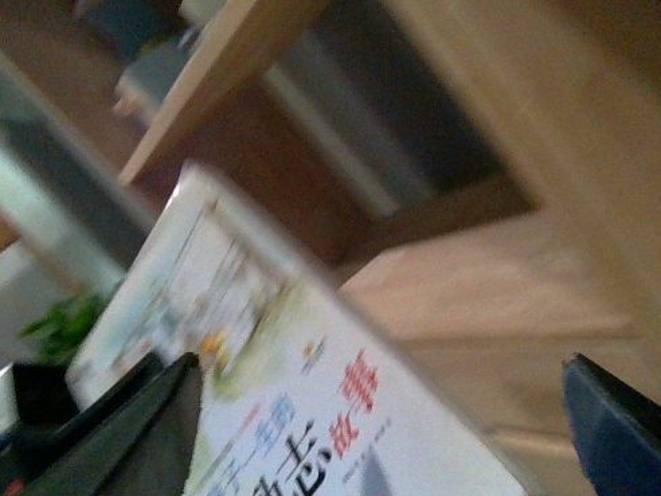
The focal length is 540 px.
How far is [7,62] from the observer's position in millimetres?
772

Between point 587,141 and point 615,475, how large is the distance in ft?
0.89

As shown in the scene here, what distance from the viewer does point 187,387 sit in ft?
0.30

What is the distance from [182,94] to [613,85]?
384 mm

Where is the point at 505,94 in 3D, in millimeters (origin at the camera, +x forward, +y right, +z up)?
(296, 97, 85)

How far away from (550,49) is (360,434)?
0.26 meters

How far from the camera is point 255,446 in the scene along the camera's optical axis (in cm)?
19.1

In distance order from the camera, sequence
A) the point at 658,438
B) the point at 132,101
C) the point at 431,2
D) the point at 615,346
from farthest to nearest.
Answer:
1. the point at 132,101
2. the point at 615,346
3. the point at 431,2
4. the point at 658,438

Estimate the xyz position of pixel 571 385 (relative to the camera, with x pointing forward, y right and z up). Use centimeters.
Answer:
(9.9, 4.5, -2.6)

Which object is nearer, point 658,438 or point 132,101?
point 658,438

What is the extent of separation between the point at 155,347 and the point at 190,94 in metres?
0.35

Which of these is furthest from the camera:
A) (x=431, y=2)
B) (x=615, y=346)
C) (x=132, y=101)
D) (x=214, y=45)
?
(x=132, y=101)

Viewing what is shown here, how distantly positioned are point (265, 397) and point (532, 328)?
323mm

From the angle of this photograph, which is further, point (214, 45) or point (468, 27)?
point (214, 45)

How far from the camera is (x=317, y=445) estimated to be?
175 mm

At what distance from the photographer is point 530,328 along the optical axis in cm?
45.1

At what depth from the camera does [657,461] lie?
0.246 ft

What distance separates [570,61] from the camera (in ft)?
1.05

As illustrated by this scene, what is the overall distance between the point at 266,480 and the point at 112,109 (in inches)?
29.77

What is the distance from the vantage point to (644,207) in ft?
1.07

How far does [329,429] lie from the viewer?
173mm

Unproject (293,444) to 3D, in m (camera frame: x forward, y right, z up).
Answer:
(0.180, -0.013, -0.067)
